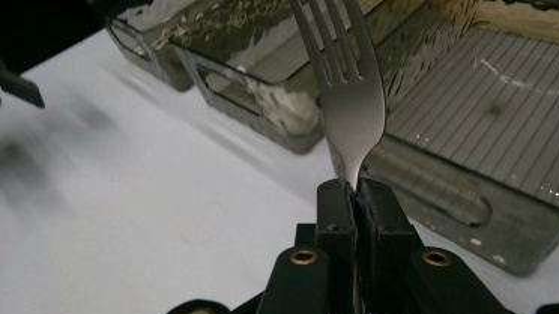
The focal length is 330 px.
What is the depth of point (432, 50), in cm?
30.2
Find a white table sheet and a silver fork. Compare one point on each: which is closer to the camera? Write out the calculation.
White table sheet: at (155, 200), depth ≈ 28.6 cm
Silver fork: at (350, 83), depth ≈ 11.9 cm
Comparison: 11.9 < 28.6
Answer: silver fork
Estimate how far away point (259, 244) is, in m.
0.240
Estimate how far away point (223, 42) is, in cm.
36.9
